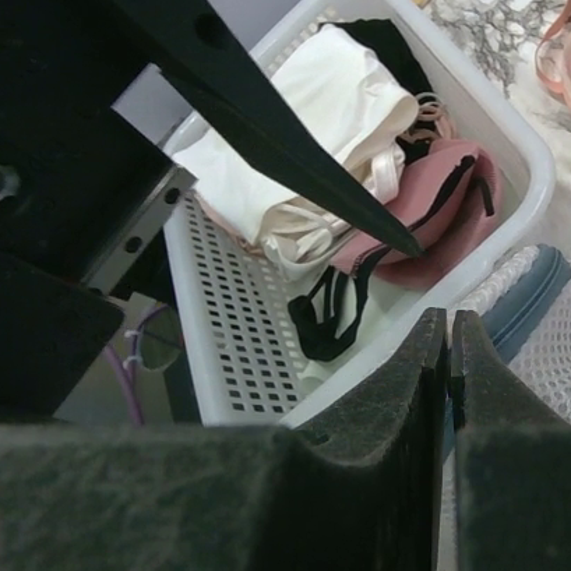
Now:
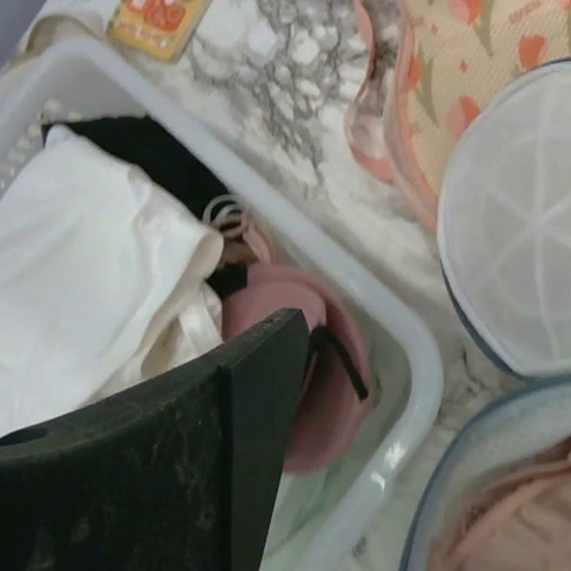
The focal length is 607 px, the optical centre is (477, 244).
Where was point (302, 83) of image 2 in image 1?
[511, 24]
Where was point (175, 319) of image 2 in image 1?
[369, 159]
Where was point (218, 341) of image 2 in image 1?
[395, 184]
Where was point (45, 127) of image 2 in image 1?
[320, 24]
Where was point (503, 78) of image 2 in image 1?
out of view
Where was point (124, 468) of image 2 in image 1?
on the gripper
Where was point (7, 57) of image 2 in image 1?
hidden
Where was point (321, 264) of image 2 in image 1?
[483, 105]
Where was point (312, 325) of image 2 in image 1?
[465, 157]
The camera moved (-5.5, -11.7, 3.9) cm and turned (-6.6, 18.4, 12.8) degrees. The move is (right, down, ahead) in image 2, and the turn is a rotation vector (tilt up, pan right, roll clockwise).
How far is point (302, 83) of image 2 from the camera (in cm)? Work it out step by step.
In image 1: (511, 24)
Lens distortion: small
With the camera's turn undone = (511, 24) rotated by (6.6, -18.4, -12.8) degrees = (246, -51)
Parallax in y = -51 - 83 = -134 px
Pixels from centre = -51 - 244 = -295 px
Depth = (focal length * move down - pixels from centre * move ahead) / parallax = (607 * (-11.7) - (-295) * 3.9) / (-134) = (-7101.9 - (-1150.5)) / (-134) = -5951.4 / (-134) = 44.4 cm
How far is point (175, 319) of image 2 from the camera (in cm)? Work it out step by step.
In image 1: (369, 159)
Lens distortion: small
With the camera's turn undone = (369, 159) rotated by (6.6, -18.4, -12.8) degrees = (115, 125)
Parallax in y = 125 - 319 = -194 px
Pixels from centre = 125 - 244 = -119 px
Depth = (focal length * move down - pixels from centre * move ahead) / parallax = (607 * (-11.7) - (-119) * 3.9) / (-194) = (-7101.9 - (-464.1)) / (-194) = -6637.8 / (-194) = 34.2 cm
